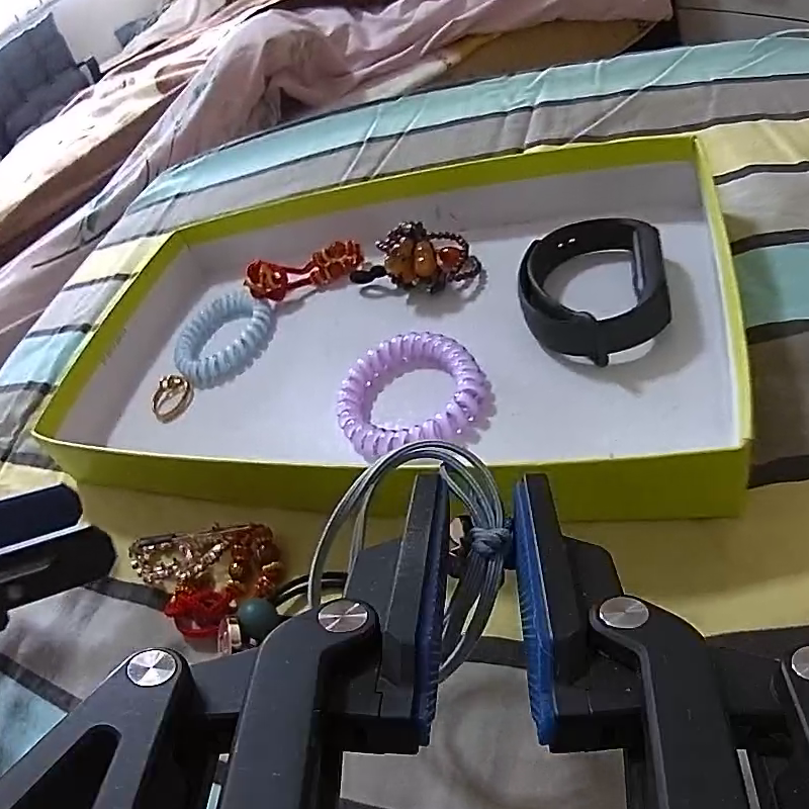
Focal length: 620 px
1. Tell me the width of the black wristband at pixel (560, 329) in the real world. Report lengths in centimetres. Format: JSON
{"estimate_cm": 5.0}
